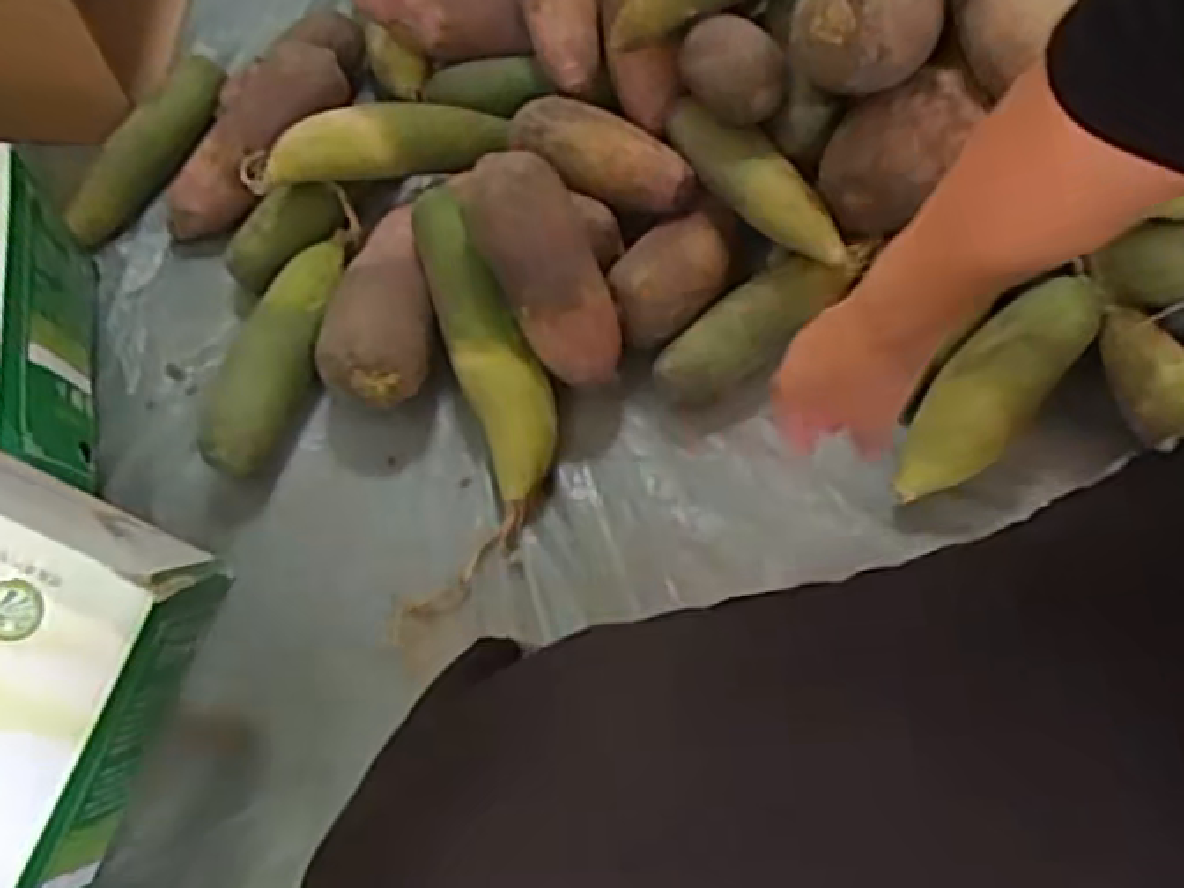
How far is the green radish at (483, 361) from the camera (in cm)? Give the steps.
Opposite edges: (438, 185), (533, 500)
True size ≈ 21.8 cm
Size in the image = sqrt((533 - 438)^2 + (500 - 185)^2) = 329 px
Focal length ≈ 1060 px
Depth = focal length * true size / size in the image = 1060 * 21.8 / 329 = 70.2 cm
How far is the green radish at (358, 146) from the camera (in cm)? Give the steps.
Opposite edges: (242, 160), (508, 133)
True size ≈ 20.0 cm
Size in the image = sqrt((508 - 242)^2 + (160 - 133)^2) = 267 px
Depth = focal length * true size / size in the image = 1060 * 20.0 / 267 = 79.4 cm
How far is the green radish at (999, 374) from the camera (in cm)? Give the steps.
Opposite edges: (1085, 275), (898, 498)
True size ≈ 18.6 cm
Size in the image = sqrt((1085 - 898)^2 + (498 - 275)^2) = 291 px
Depth = focal length * true size / size in the image = 1060 * 18.6 / 291 = 67.8 cm
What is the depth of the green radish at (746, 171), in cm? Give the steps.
Opposite edges: (677, 100), (843, 266)
True size ≈ 16.3 cm
Size in the image = sqrt((843 - 677)^2 + (266 - 100)^2) = 235 px
Depth = focal length * true size / size in the image = 1060 * 16.3 / 235 = 73.5 cm
